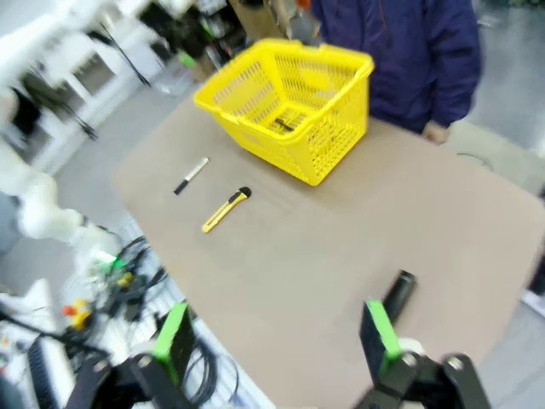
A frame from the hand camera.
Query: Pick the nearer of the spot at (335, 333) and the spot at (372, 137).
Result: Looks like the spot at (335, 333).
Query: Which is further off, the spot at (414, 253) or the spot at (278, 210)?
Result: That's the spot at (278, 210).
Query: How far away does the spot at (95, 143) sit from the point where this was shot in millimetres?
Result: Maybe 3357 mm.
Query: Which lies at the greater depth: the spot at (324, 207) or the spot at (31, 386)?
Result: Probably the spot at (31, 386).
